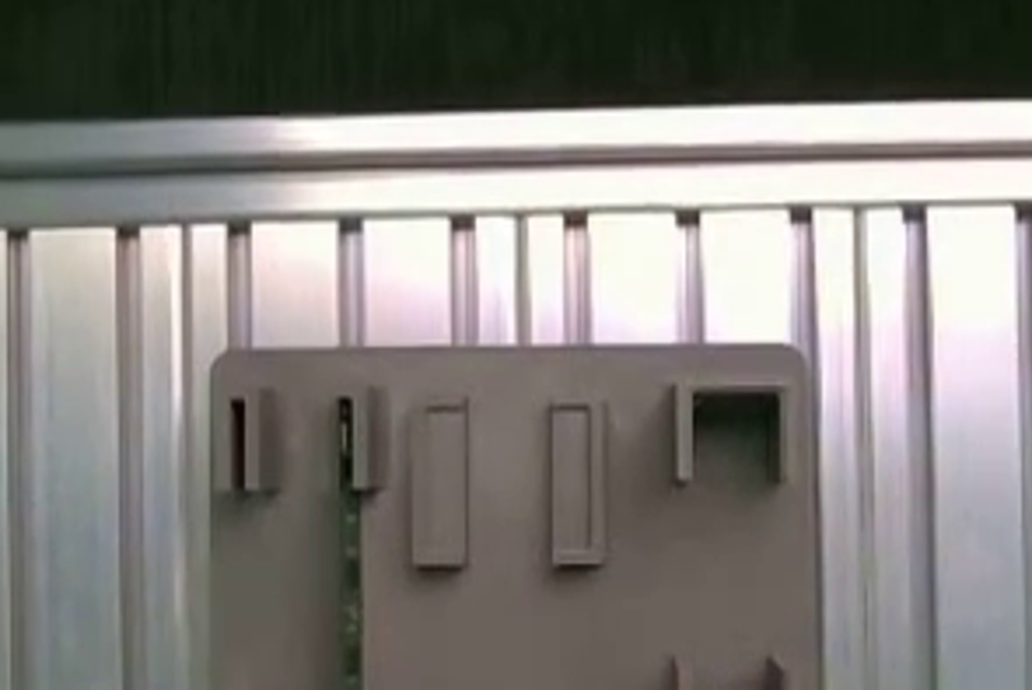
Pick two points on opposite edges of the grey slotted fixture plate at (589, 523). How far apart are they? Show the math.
True size ≈ 20.8 cm
Opposite edges: (216, 667), (817, 661)
Size in pixels = √((817 − 216)² + (667 − 661)²) = 601 px
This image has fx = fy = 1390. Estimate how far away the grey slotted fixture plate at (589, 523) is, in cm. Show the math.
Distance from the camera = focal length × true size / size in pixels = 1390 × 20.8 / 601 = 48.1 cm
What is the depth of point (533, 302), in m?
0.486
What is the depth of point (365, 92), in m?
1.300
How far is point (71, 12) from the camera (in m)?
1.304
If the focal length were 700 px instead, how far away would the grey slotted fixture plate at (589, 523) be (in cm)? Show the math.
Distance from the camera = focal length × true size / size in pixels = 700 × 20.8 / 601 = 24.2 cm
